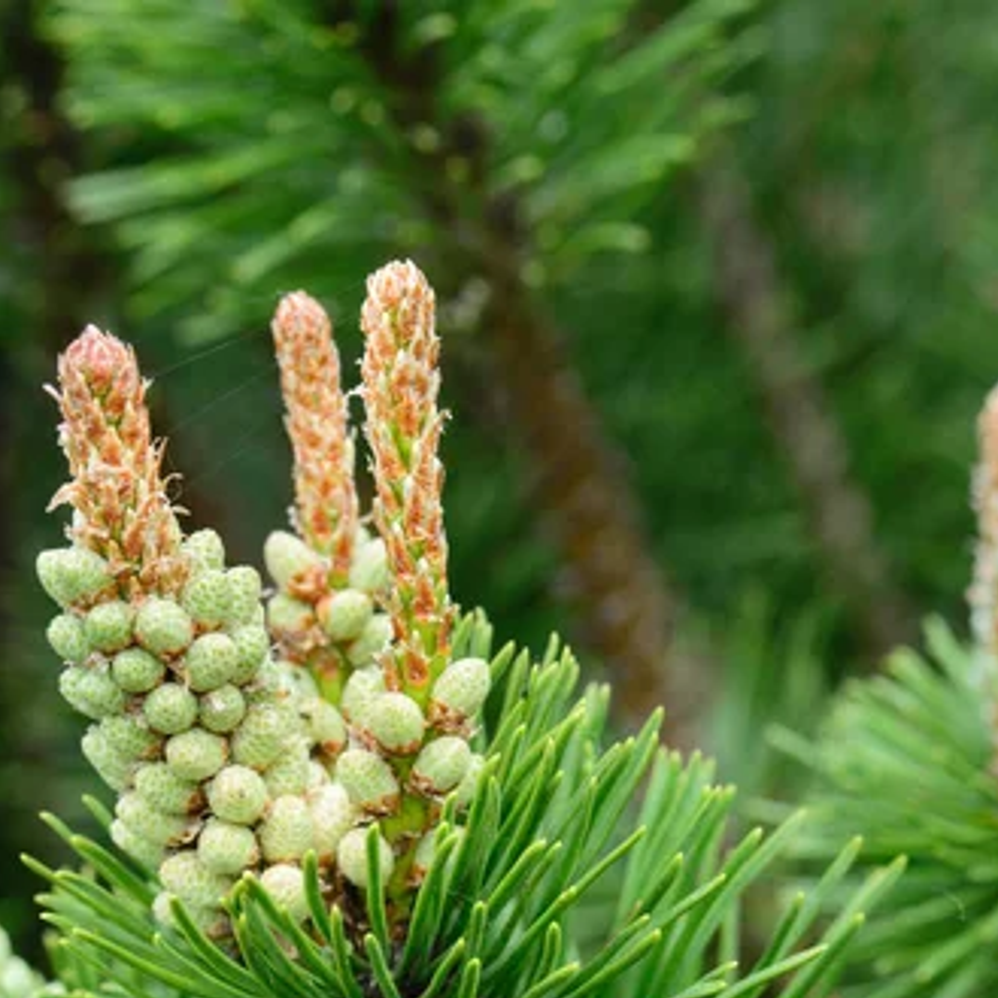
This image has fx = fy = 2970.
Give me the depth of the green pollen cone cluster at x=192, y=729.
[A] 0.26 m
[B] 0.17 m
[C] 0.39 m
A
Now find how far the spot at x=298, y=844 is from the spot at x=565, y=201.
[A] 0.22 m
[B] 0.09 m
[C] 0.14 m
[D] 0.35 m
C
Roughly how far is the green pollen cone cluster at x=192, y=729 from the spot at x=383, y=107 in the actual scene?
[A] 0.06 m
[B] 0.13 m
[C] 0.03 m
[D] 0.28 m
B
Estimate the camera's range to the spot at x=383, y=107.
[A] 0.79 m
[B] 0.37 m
B
